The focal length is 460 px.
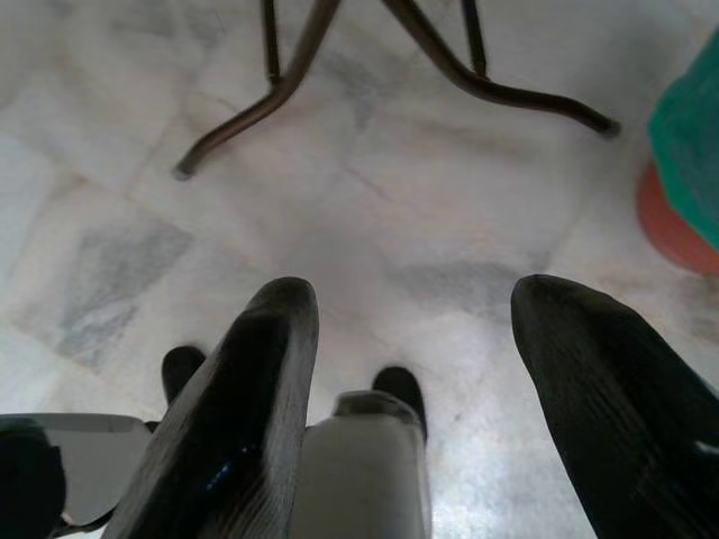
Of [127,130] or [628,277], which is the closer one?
[628,277]

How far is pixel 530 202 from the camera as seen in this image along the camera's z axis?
2.127 feet

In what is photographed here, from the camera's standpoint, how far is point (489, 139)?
0.667 metres

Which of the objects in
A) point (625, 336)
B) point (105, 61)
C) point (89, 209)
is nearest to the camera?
point (625, 336)

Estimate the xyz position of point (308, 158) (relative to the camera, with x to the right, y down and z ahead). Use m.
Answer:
(-0.078, -0.159, 0.686)

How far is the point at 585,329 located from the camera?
7.1 centimetres

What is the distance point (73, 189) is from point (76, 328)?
0.230 m

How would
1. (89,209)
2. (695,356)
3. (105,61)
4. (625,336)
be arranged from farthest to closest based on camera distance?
(105,61) > (89,209) > (695,356) > (625,336)

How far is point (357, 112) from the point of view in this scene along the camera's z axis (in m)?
0.689

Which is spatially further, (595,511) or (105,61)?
(105,61)

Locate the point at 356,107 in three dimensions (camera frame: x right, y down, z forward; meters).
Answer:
(-0.004, -0.240, 0.690)

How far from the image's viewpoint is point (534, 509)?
58.0 cm

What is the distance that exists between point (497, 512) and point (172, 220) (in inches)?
24.52

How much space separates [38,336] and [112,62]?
0.503 metres

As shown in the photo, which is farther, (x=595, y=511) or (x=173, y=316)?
(x=173, y=316)

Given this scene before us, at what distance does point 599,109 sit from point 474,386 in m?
0.450

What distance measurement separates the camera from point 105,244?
2.293 ft

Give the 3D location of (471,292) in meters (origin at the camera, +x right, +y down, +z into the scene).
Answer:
(0.158, 0.041, 0.634)

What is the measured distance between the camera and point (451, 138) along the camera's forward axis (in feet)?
2.203

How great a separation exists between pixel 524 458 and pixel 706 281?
0.352 metres

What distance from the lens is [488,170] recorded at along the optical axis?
2.166ft

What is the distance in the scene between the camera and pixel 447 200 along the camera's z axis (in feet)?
2.160

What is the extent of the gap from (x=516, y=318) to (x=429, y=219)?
0.565m
